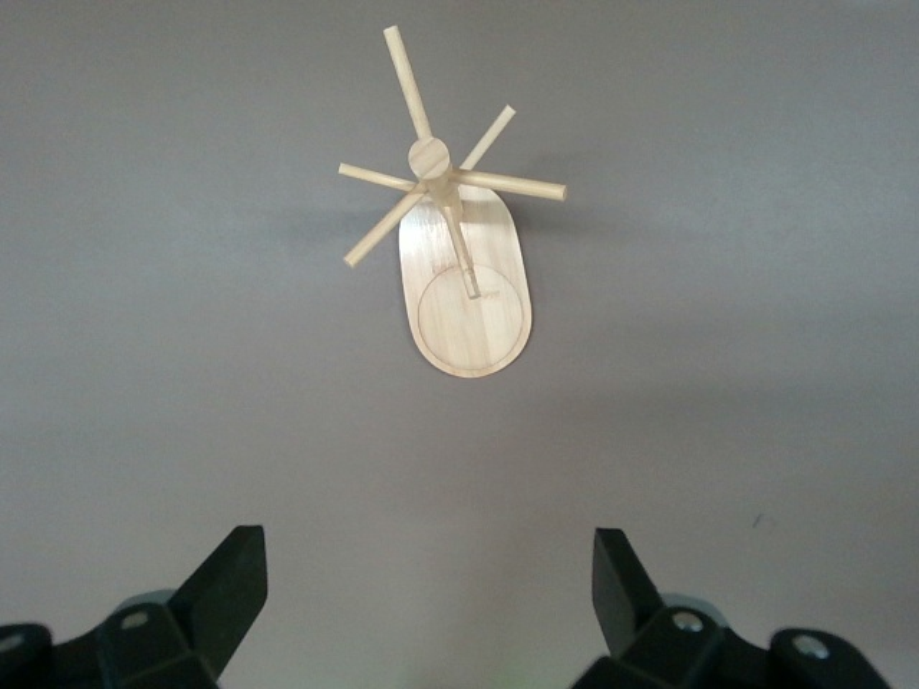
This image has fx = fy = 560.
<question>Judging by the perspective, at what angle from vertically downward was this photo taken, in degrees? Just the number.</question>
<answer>8</answer>
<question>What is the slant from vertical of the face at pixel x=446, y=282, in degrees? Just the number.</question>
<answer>89</answer>
